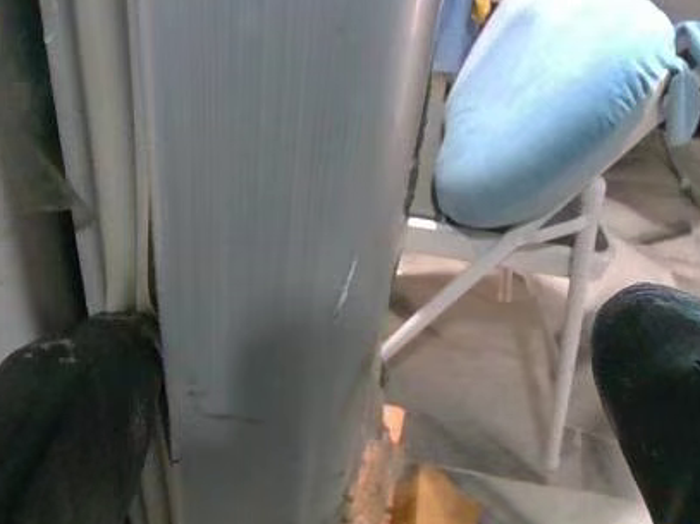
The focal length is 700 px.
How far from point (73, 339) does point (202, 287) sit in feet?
0.054

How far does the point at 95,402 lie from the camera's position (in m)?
0.076

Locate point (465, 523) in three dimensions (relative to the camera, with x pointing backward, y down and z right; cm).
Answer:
(-92.7, 35.3, 15.5)

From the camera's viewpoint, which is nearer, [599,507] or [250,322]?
[250,322]

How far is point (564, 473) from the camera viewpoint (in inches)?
41.38

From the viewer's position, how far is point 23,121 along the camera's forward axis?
3.13 inches

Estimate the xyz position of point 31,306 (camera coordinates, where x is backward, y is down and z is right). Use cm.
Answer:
(-9.5, 0.6, -4.4)

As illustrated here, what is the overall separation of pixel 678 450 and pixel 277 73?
60 millimetres

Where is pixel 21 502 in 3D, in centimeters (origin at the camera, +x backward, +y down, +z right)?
(-6.0, 2.1, -2.9)

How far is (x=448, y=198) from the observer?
2.623 ft

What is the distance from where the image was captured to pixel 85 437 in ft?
0.236

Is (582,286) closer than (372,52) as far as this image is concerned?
No

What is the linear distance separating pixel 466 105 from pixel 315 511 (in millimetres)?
831

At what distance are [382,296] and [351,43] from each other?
0.126ft

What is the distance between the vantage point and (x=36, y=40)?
0.248 ft

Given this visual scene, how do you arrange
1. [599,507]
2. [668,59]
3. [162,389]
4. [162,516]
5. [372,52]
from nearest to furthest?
[372,52] → [162,389] → [162,516] → [668,59] → [599,507]

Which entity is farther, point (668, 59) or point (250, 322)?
point (668, 59)

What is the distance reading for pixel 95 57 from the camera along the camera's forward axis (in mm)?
74

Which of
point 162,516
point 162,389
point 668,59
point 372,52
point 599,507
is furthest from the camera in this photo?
point 599,507

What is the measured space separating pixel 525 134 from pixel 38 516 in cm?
72.2

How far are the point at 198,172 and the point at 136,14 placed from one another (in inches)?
0.68

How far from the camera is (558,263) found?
85.2 cm

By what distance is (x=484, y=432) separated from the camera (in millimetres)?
1091
